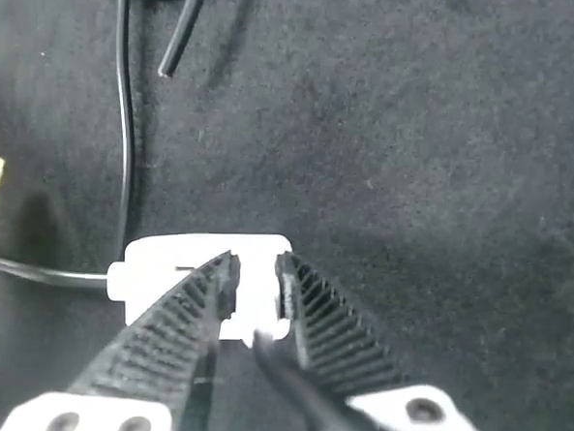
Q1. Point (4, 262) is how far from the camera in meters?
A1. about 0.153 m

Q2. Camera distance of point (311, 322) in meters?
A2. about 0.101 m

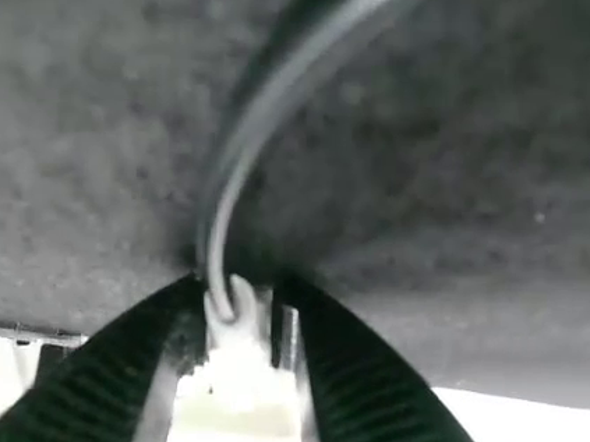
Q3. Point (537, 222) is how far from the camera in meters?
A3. about 0.078 m

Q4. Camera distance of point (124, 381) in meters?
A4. about 0.097 m

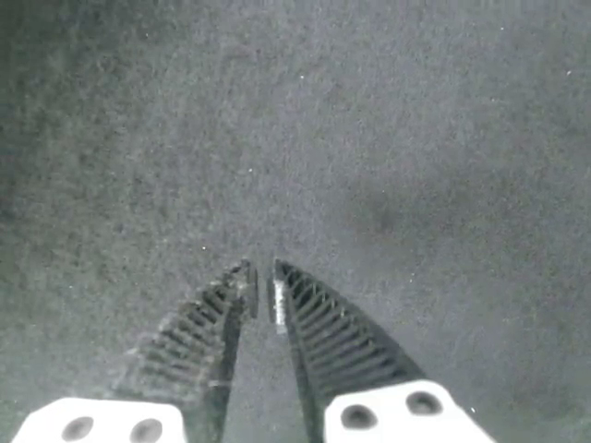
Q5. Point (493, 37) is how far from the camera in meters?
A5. about 0.167 m

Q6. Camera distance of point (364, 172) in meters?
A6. about 0.175 m

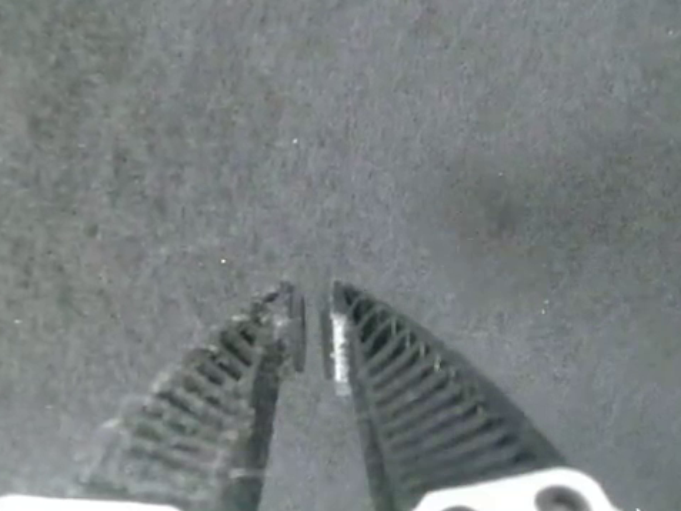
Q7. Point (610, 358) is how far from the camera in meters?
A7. about 0.191 m

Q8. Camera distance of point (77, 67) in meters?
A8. about 0.164 m

